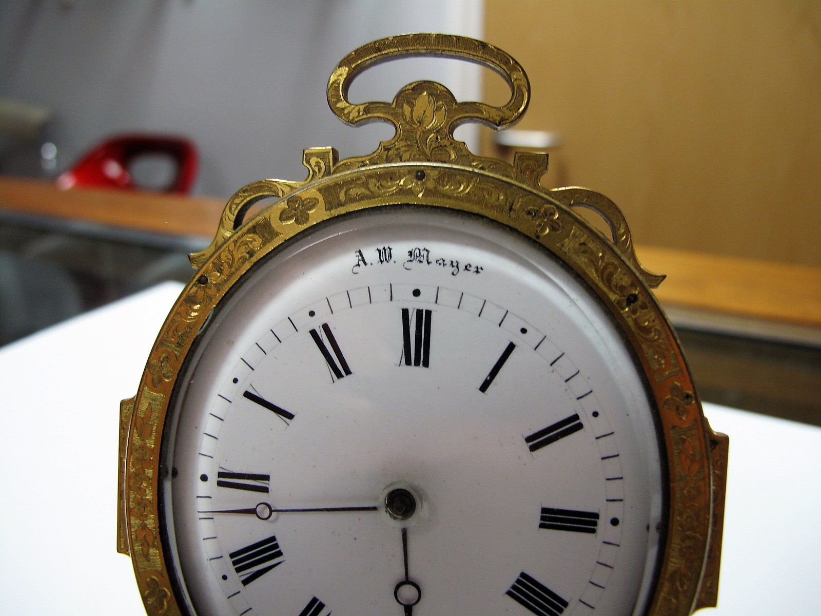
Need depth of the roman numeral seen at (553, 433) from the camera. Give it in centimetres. About 16.3 centimetres from the camera.
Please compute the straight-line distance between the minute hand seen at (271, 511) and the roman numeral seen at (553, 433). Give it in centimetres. Roughly 5.0 centimetres.
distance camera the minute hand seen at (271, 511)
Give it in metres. Depth: 0.169 metres.
